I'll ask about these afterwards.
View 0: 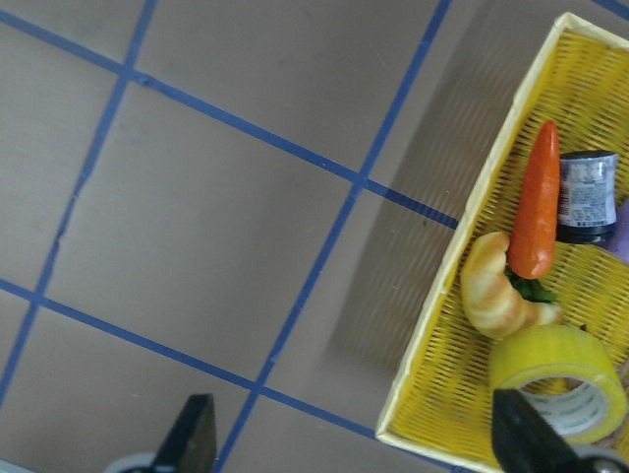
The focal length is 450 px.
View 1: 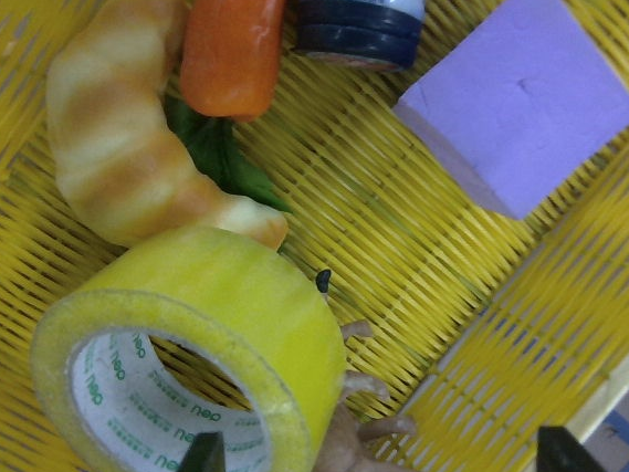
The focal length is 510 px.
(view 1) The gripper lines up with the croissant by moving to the left.
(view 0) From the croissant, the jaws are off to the left as seen in the photo.
